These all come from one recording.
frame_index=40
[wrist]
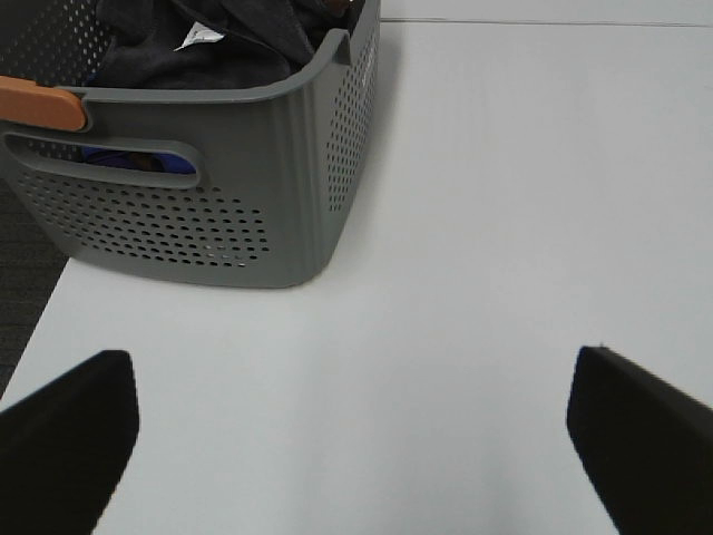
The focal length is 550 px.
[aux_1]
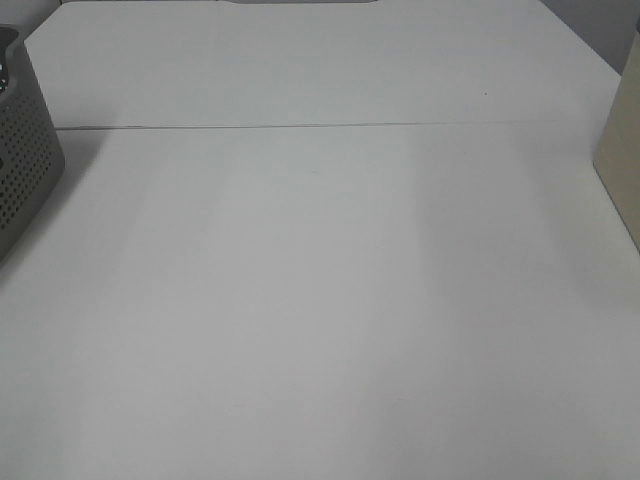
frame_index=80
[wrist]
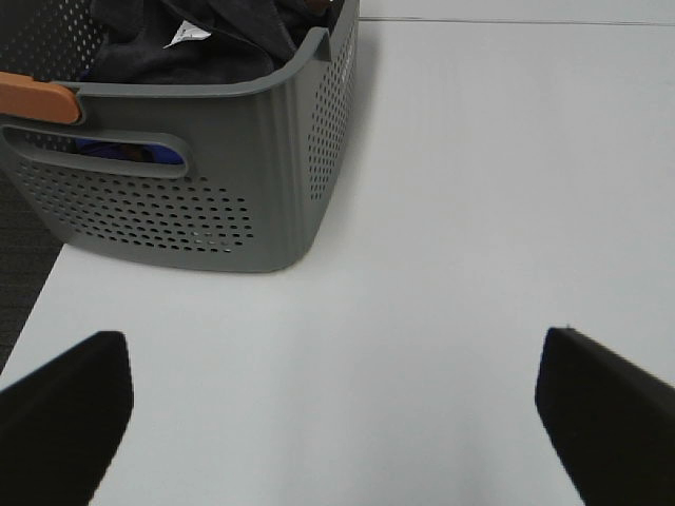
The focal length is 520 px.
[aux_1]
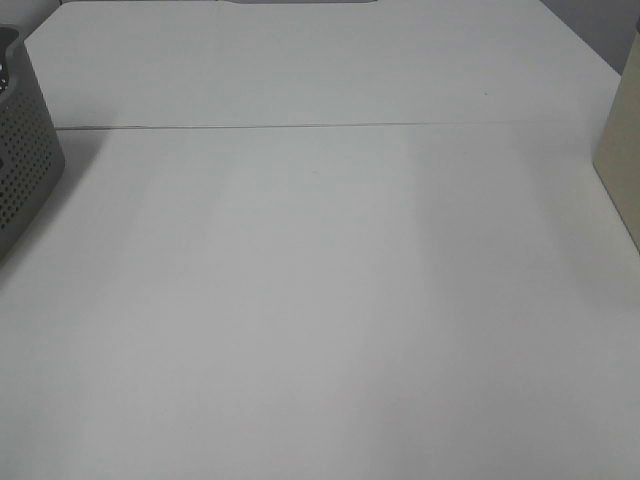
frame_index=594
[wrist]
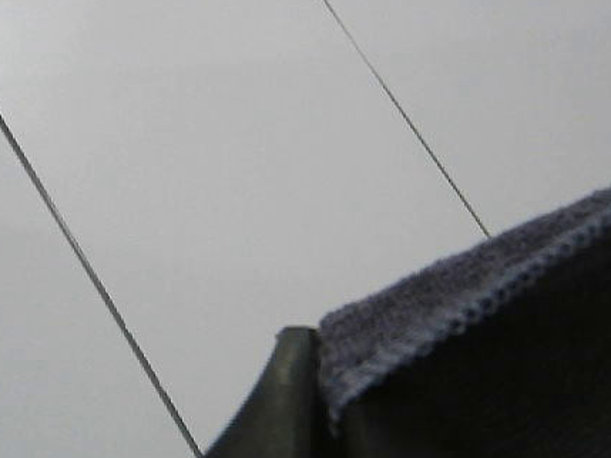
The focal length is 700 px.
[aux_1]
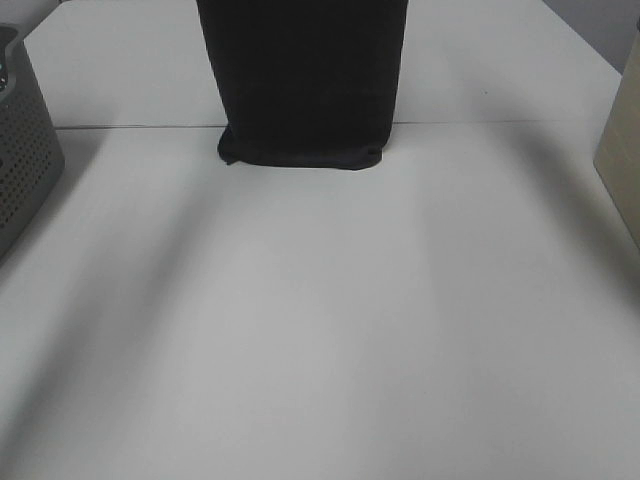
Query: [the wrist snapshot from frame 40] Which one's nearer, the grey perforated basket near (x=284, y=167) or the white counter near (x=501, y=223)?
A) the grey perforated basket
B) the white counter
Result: A) the grey perforated basket
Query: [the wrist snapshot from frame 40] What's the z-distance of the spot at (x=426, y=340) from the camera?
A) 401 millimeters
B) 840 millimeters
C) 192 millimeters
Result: A) 401 millimeters
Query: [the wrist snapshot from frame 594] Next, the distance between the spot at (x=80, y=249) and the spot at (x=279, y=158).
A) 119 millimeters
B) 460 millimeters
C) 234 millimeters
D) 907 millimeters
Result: C) 234 millimeters
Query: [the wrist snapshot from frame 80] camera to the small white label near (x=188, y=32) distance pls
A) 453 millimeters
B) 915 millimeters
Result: A) 453 millimeters
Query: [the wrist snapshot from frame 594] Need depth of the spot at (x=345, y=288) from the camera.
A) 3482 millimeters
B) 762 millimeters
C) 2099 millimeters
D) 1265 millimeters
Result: B) 762 millimeters
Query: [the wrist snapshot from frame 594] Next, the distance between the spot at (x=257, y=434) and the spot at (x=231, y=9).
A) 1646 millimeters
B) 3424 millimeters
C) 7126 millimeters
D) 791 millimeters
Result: D) 791 millimeters
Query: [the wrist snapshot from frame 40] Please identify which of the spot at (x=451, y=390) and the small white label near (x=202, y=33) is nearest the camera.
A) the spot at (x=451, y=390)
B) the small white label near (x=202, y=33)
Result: A) the spot at (x=451, y=390)
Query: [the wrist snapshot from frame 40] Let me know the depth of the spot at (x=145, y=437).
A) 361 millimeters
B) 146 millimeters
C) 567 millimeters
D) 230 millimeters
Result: A) 361 millimeters
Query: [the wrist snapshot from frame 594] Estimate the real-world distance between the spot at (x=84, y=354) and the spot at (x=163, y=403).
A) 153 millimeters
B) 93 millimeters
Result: B) 93 millimeters
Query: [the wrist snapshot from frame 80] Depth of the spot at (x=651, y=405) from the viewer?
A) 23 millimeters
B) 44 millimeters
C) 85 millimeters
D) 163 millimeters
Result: C) 85 millimeters
